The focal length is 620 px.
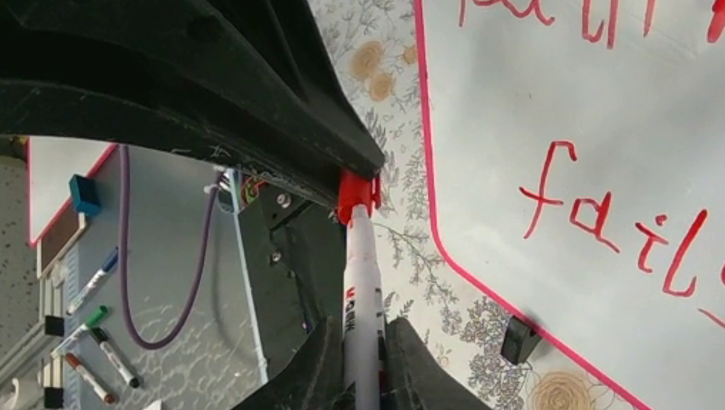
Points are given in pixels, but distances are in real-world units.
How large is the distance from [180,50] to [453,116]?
0.710ft

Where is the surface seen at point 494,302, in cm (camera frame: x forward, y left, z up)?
(42.3, -9.1, -6.7)

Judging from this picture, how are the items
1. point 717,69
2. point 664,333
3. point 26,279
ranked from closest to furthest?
point 717,69 < point 664,333 < point 26,279

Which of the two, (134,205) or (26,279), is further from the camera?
(26,279)

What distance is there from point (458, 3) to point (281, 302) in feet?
1.11

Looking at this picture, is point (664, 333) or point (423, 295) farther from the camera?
point (423, 295)

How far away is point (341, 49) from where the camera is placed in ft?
2.04

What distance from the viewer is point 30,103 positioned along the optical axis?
14.8 cm

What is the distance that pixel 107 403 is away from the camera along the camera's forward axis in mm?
714

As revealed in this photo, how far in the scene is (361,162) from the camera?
0.20 metres

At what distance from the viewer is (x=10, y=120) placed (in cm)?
14.9

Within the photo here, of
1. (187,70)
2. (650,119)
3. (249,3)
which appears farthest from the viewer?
(650,119)

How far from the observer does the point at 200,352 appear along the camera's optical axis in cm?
62.6

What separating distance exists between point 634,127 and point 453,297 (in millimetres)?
223

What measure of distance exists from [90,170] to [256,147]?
82.9cm

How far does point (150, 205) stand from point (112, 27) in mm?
682

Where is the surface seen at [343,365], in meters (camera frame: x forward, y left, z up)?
(0.127, 0.004, -0.033)

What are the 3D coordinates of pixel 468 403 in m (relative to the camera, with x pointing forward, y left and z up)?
(0.090, -0.016, -0.030)

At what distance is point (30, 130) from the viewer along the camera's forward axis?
156mm

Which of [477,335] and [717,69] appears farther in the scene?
[477,335]

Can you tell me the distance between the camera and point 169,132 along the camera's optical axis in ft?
0.58

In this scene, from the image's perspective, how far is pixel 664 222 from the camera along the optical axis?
0.839 feet

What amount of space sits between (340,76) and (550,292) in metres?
0.34
